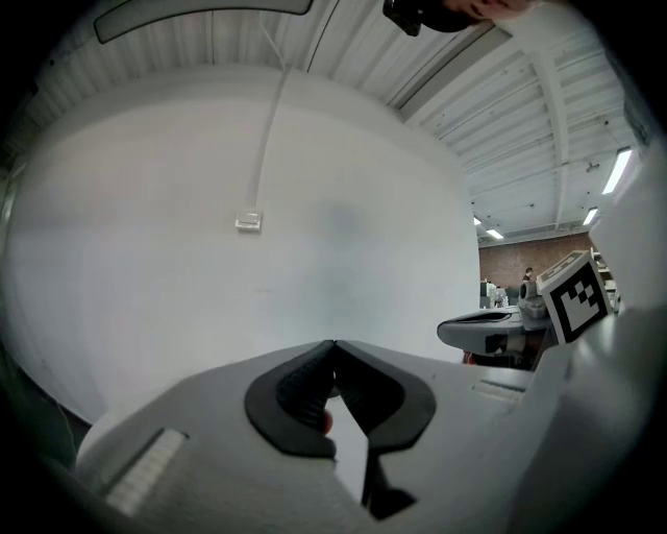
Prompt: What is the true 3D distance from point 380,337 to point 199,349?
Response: 79.4 cm

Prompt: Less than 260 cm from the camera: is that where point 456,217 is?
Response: yes

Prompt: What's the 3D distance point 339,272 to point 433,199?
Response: 93.5 cm

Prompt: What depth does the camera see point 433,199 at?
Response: 99.6 cm

